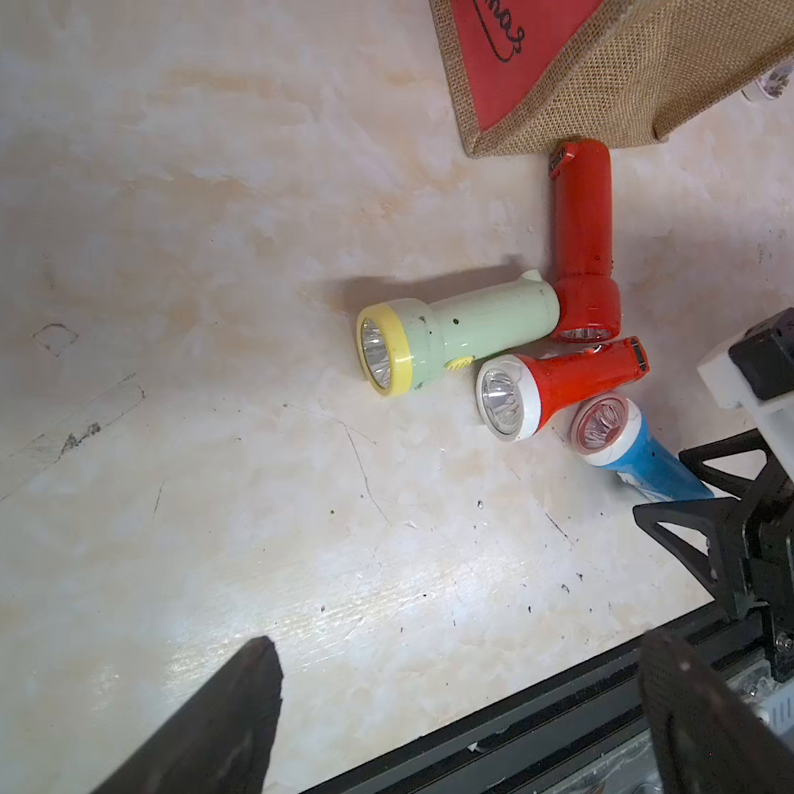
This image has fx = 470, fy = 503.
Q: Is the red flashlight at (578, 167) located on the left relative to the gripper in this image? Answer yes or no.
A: no
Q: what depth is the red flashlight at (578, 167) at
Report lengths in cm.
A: roughly 30.3 centimeters
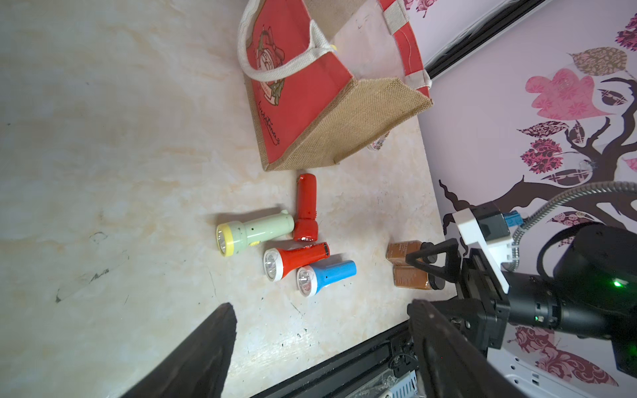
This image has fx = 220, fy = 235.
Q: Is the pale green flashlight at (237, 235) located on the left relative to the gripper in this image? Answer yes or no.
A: yes
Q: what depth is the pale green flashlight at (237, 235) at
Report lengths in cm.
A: roughly 31.7 centimeters
